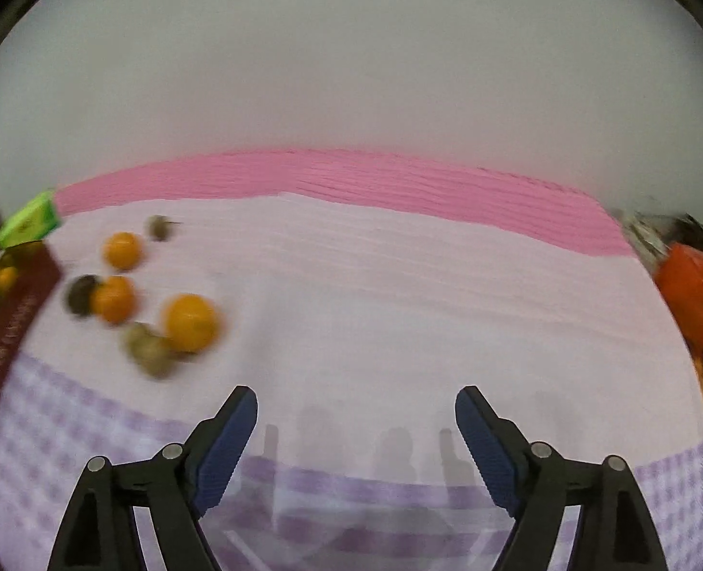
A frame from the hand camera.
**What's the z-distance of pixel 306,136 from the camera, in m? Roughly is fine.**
0.40 m.

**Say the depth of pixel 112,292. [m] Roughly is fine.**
0.17 m.

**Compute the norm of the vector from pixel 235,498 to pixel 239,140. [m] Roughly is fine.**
0.46 m.

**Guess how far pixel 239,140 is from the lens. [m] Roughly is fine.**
0.41 m.

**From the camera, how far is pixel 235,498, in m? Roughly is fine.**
0.11 m.

